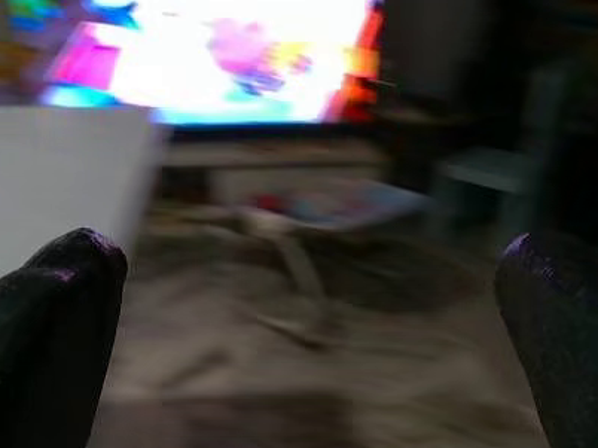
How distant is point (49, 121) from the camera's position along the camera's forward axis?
880 mm

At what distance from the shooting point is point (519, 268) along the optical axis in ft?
0.32

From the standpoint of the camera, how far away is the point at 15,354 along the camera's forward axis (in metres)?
0.06

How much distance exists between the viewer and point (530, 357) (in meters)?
0.09

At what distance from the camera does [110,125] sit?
2.828ft

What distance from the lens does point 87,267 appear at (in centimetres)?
8.2

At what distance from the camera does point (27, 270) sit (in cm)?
7.7

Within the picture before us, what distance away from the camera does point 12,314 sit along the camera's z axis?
67 mm

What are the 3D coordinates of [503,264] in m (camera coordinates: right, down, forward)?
(0.034, 0.007, 0.104)

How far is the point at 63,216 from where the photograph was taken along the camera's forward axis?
512 millimetres
